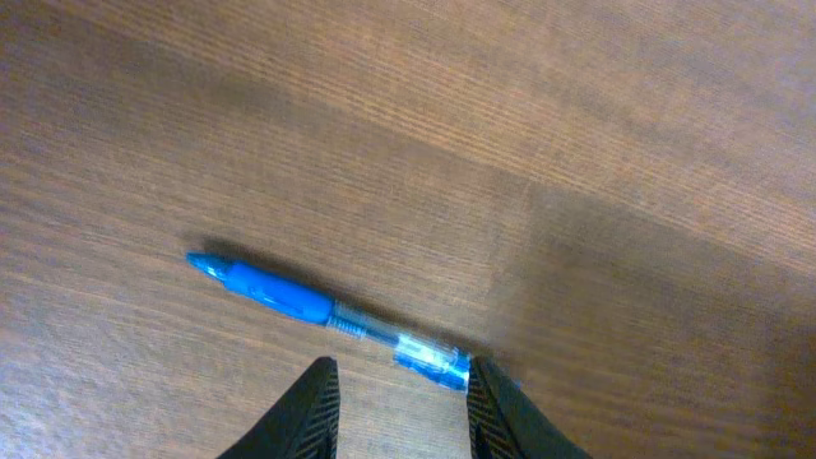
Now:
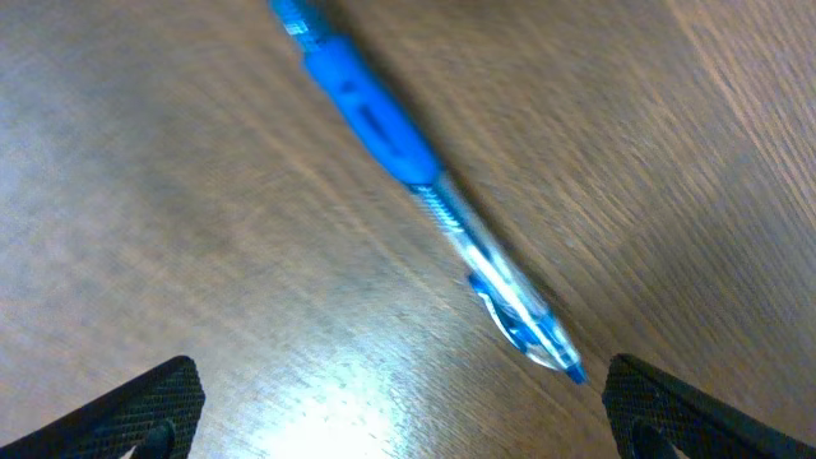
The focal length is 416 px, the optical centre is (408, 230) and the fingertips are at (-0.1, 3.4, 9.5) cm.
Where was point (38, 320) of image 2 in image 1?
out of view
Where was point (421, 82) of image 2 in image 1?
[300, 257]
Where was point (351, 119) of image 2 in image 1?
[265, 302]
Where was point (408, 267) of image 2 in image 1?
[352, 371]
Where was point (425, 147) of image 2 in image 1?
[316, 297]
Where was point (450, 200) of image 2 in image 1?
[350, 319]
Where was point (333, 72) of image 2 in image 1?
[242, 283]
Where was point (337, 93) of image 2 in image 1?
[250, 293]
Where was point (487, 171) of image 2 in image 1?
[369, 286]
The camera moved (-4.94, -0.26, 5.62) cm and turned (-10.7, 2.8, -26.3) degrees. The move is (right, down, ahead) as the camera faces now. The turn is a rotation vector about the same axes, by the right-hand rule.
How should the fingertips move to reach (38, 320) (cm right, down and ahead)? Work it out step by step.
Same point in image 1: out of view, so can't triangulate
Estimated depth ~ 11.4 cm
Right of the camera ~ -10.3 cm
Down from the camera ~ 2.5 cm
From the fingertips = (right, down, depth) - fingertips = (-10.3, 2.5, 11.4) - (-0.1, 3.4, 9.5) = (-10.2, -0.9, 1.9) cm
Between the fingers? no
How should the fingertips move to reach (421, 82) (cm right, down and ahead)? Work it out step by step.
Same point in image 1: (300, 257)
Lens distortion: small
With the camera's turn undone = (300, 257) rotated by (10.7, -2.8, 26.3) degrees = (294, 124)
Disparity in x = 294 - 421 = -127 px
Pixels from centre = 294 - 408 = -114 px
Depth = (focal length * move right - pixels from centre * move ahead) / disparity = (416 * (-4.94) - (-114) * 5.62) / (-127) = (-2055.04 - (-640.68)) / (-127) = -1414.36 / (-127) = 11.1 cm
Right of the camera = (x - centre x) * depth / focal length = (421 - 408) * 11.1 / 416 = 0.3 cm
Down from the camera = (y - centre y) * depth / focal length = (82 - 230) * 11.1 / 416 = -3.9 cm
From the fingertips = (right, down, depth) - fingertips = (0.3, -3.9, 11.1) - (-0.1, 3.4, 9.5) = (0.4, -7.3, 1.6) cm
Between the fingers? no
